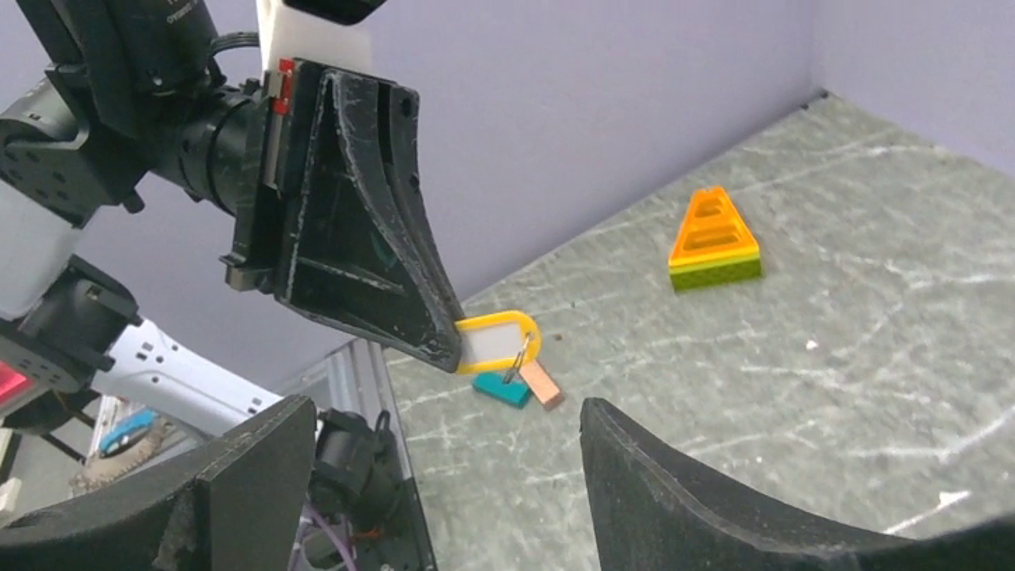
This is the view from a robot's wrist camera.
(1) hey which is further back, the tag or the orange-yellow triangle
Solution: Given the tag and the orange-yellow triangle, the farther one from the lens is the orange-yellow triangle.
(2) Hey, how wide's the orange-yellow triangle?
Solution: The span of the orange-yellow triangle from edge to edge is 8.0 centimetres.
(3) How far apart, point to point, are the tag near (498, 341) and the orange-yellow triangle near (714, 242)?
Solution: The distance from the tag to the orange-yellow triangle is 53.9 centimetres.
